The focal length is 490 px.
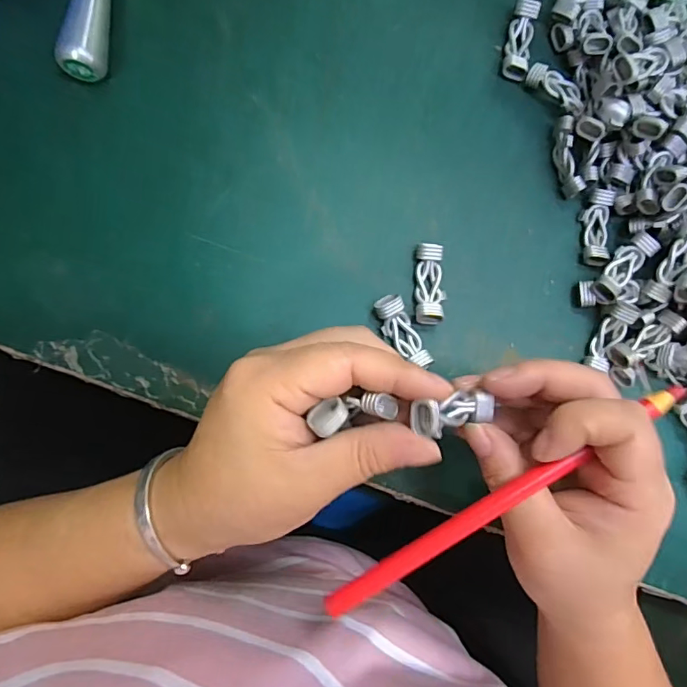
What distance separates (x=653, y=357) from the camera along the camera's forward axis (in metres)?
0.273

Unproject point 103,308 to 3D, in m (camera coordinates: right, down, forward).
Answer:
(-0.124, -0.018, 0.265)

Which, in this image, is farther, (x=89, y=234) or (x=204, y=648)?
(x=89, y=234)

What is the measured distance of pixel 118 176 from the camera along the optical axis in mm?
270

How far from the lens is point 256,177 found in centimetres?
27.5

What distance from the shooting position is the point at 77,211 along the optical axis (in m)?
0.267

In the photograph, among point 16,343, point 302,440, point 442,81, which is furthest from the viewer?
point 442,81

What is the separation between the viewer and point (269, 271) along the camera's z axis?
10.64 inches

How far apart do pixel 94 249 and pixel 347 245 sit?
13.2cm

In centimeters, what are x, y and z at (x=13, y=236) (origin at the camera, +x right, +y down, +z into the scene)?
(-16.8, -5.5, 26.4)

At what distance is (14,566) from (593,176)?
0.347 metres

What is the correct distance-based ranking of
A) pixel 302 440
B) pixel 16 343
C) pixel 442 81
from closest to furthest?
pixel 302 440
pixel 16 343
pixel 442 81

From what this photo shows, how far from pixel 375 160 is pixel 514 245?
95 millimetres

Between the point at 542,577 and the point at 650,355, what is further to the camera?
the point at 650,355

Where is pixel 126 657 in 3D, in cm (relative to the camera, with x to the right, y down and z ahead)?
(-7.6, 11.2, 18.0)

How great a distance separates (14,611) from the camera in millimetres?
211

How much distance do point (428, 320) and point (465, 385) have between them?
62mm

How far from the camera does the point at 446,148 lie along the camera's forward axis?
0.285 metres

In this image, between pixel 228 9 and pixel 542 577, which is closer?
pixel 542 577

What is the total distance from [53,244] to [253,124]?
123 mm

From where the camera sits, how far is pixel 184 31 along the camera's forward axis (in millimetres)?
275

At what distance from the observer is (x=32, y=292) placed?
26.3 centimetres

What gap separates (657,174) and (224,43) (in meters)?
0.256
